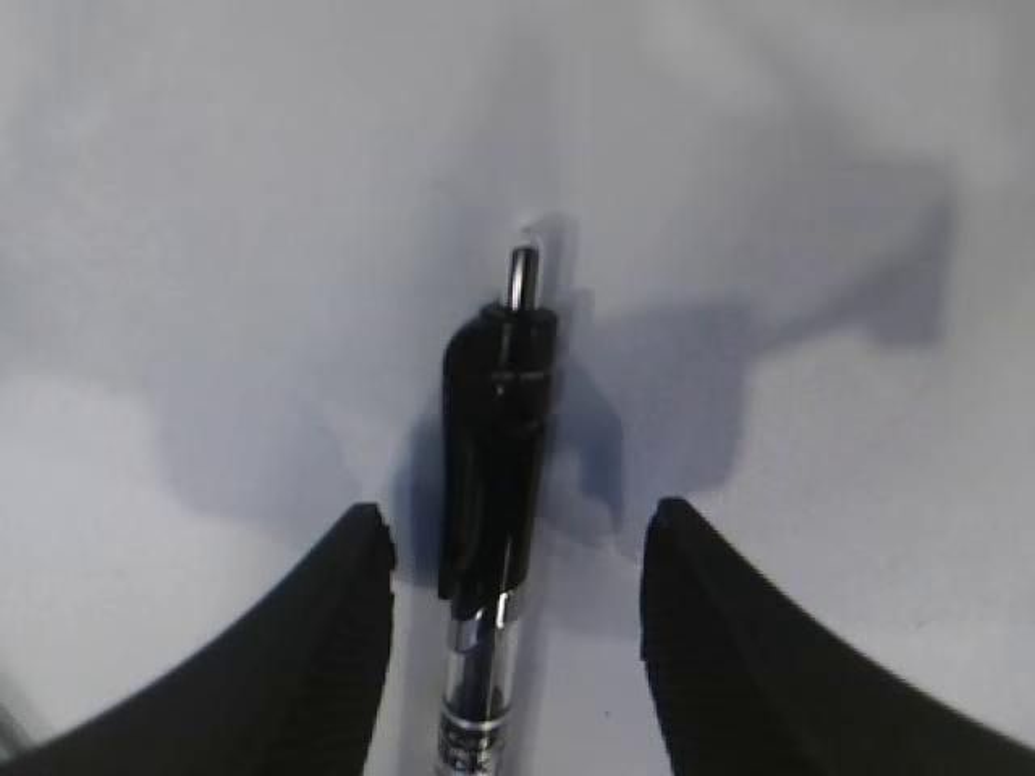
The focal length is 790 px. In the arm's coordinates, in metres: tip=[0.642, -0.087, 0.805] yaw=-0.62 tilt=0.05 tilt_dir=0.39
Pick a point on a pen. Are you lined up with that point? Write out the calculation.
Pen: at (497, 371)
Going straight down, the gripper lands at: (513, 523)
Offset right in the picture ≈ -0.002 m
Offset up in the picture ≈ 0.025 m
Picture right, in the arm's axes = (cos(yaw), sin(yaw)) = (cos(-0.62), sin(-0.62)) = (0.814, -0.581)
Picture up, in the arm's axes = (-sin(yaw), cos(yaw)) = (0.581, 0.814)
Move = offset right × picture right + offset up × picture up = -0.002 × (0.814, -0.581) + 0.025 × (0.581, 0.814) = (0.013, 0.022) m
Target = tip + move = (0.642, -0.087) + (0.013, 0.022) = (0.655, -0.065) m
Distance to move = √(0.013² + 0.022²) = 0.026 m
Lined up (within 0.02 m)? 0.026 ≥ 0.02, so no
